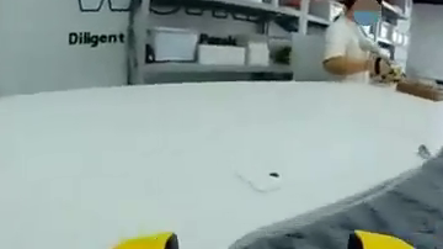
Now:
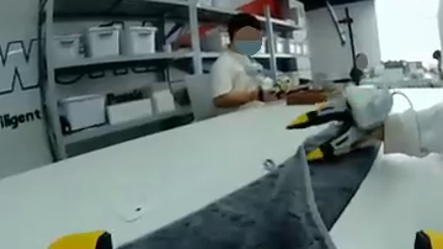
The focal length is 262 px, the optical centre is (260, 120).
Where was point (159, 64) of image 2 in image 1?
[262, 16]
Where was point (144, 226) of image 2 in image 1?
[289, 202]
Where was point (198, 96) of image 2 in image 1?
[301, 57]
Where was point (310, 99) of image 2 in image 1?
[421, 92]
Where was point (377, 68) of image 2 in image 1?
out of view
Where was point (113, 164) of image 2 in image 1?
[215, 102]
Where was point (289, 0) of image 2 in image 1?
out of view
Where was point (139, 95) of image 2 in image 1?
[234, 42]
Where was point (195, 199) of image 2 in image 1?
[355, 176]
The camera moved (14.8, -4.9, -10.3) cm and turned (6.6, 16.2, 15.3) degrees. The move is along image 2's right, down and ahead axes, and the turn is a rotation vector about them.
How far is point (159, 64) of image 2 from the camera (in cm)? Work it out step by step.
In image 1: (262, 16)
Lens distortion: too large to triangulate
Estimated depth ≈ 290.1 cm
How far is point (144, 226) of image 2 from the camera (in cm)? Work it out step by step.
In image 1: (289, 202)
Lens distortion: too large to triangulate
Estimated depth ≈ 30.8 cm
